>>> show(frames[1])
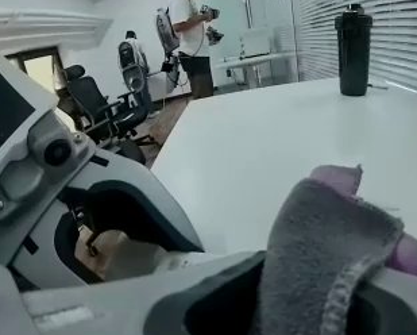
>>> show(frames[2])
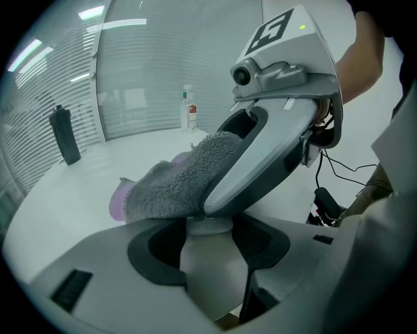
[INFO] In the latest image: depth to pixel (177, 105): 0.47 metres
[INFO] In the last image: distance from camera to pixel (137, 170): 0.18 metres
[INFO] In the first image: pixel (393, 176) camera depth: 0.16 metres
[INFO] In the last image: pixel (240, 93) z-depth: 0.11 metres
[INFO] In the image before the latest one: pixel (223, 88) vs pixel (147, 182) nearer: pixel (147, 182)
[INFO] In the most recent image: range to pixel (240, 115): 0.10 metres
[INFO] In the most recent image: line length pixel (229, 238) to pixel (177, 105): 0.59 metres
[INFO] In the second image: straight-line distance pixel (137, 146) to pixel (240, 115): 0.33 metres
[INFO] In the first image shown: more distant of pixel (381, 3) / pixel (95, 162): pixel (381, 3)
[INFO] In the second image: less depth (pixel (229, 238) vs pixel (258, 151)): pixel (258, 151)
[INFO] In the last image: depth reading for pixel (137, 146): 0.28 metres
